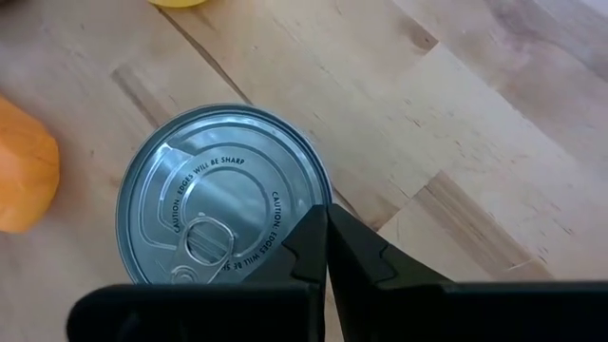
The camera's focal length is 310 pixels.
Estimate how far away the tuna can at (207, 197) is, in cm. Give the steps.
Real size ≈ 8.4 cm
Edge pixels: (127, 269), (289, 126)
Size in pixels = √((289 - 127)² + (269 - 126)²) = 216 px
Depth = focal length × real size / size in pixels = 310 × 8.4 / 216 = 12.1 cm
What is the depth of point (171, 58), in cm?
16.3
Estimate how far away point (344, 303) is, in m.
0.08
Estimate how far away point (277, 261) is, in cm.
6.6
